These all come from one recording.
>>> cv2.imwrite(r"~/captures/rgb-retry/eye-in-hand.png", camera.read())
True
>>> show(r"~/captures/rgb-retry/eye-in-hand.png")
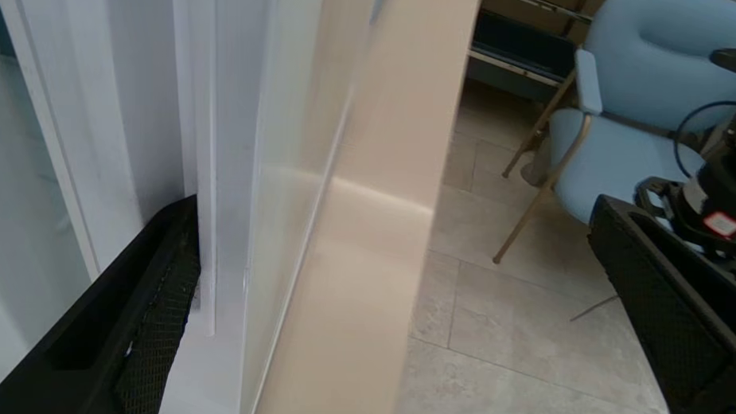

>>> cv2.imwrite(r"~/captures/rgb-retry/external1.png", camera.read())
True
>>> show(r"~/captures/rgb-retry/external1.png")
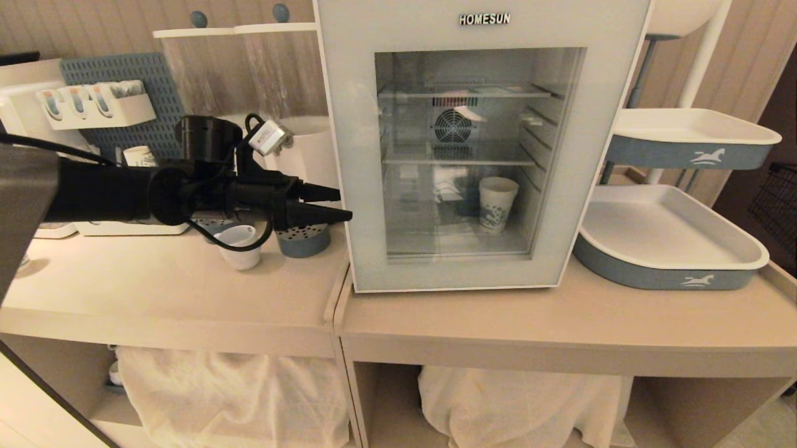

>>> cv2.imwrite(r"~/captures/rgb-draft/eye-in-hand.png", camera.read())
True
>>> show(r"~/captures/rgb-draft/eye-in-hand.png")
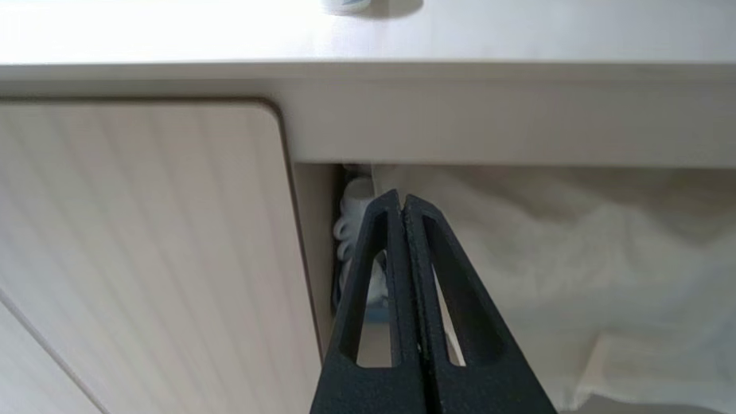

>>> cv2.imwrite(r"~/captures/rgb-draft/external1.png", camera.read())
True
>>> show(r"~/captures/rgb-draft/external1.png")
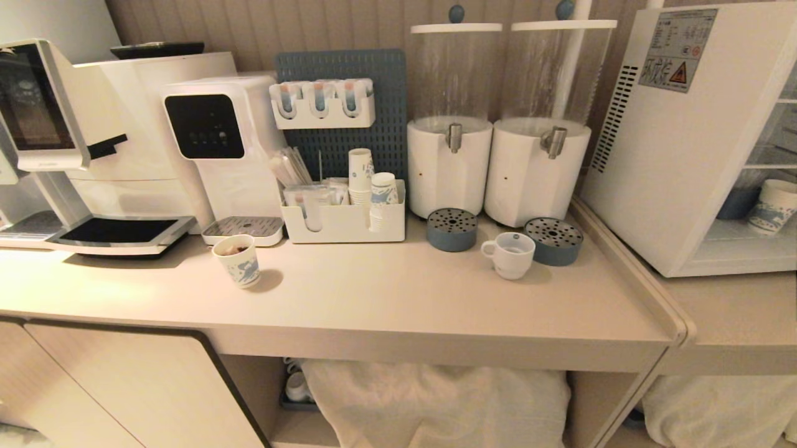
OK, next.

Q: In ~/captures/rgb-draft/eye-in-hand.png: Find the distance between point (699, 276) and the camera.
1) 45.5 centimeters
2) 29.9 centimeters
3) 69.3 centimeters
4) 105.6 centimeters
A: 3
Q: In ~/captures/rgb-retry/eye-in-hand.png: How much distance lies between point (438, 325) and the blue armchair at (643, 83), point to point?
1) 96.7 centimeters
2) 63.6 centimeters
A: 1
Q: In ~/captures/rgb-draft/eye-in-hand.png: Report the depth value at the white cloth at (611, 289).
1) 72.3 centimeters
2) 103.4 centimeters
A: 1
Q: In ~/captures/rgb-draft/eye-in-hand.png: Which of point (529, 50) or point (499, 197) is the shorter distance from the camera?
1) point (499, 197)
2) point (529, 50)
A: 2
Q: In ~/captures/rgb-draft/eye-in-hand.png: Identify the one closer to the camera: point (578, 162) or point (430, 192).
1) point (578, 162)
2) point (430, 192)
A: 1
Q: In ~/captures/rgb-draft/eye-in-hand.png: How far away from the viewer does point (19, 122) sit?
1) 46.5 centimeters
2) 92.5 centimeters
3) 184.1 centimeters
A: 1
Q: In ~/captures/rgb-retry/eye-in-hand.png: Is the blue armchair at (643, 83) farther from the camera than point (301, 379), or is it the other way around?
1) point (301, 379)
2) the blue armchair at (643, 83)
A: 2
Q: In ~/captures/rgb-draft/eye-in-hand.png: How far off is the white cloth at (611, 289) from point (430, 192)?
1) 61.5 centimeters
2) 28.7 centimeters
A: 2
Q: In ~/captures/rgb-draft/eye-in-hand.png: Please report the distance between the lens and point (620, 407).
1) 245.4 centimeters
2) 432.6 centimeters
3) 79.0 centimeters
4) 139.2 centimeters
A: 3
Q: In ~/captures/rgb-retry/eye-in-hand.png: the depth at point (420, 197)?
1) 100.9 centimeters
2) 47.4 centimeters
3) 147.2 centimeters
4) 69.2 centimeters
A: 2
